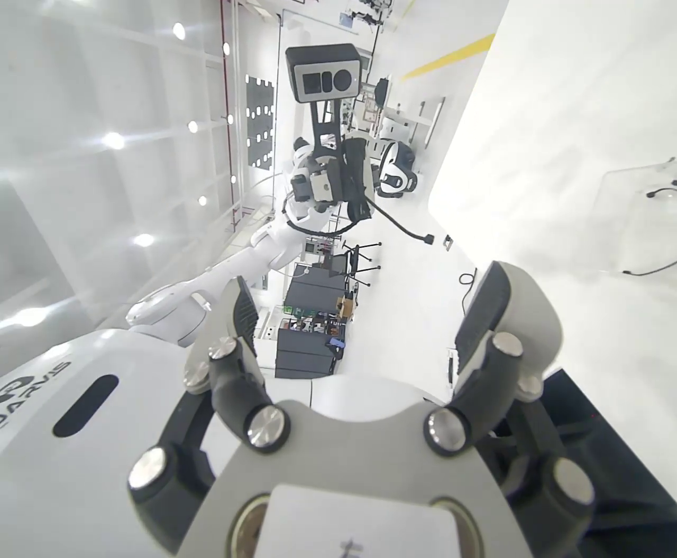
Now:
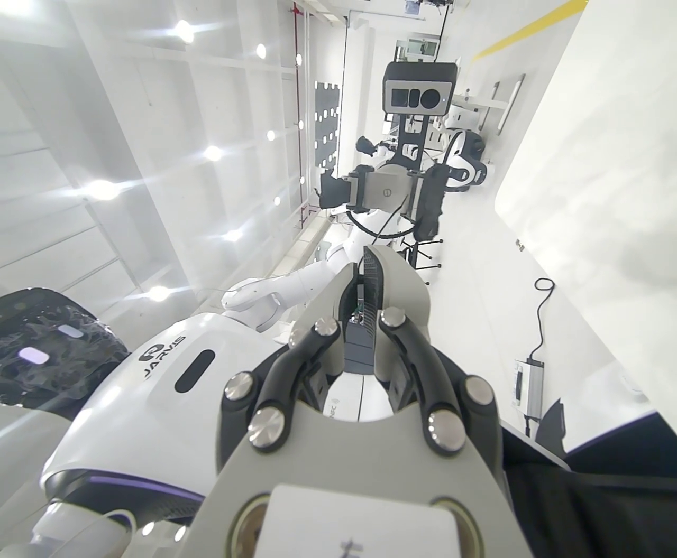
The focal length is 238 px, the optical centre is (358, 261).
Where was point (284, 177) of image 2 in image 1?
[210, 174]
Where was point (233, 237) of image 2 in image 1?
[144, 242]
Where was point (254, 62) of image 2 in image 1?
[169, 42]
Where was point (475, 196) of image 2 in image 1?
[408, 202]
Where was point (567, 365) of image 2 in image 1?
hidden
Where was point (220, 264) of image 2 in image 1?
[125, 275]
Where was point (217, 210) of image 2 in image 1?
[119, 209]
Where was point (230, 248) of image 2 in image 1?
[139, 254]
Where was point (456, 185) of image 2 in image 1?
[391, 191]
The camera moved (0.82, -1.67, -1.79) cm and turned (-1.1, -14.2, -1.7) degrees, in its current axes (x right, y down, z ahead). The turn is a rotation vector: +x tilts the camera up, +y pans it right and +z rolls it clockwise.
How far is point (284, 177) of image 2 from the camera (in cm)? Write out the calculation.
Same point in image 1: (210, 174)
Lens distortion: small
Corrected for the turn = (210, 174) rotated by (1.1, 14.2, 1.7) degrees = (284, 175)
Shift in y = 175 - 177 = -2 px, too small to triangulate
Depth by eye ≈ 660.8 cm
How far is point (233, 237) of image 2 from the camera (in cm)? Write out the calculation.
Same point in image 1: (144, 242)
Lens distortion: small
Corrected for the turn = (144, 242) rotated by (1.1, 14.2, 1.7) degrees = (233, 236)
Shift in y = 236 - 237 = -1 px, too small to triangulate
Depth by eye ≈ 547.0 cm
